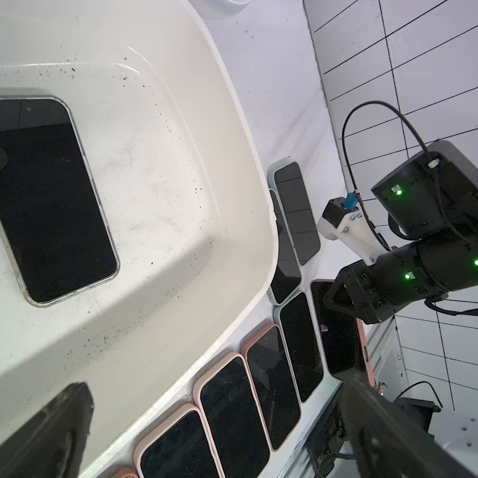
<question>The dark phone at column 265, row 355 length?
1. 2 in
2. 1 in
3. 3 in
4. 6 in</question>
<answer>4</answer>
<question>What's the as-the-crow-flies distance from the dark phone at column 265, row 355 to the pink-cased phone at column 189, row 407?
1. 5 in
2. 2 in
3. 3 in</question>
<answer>1</answer>
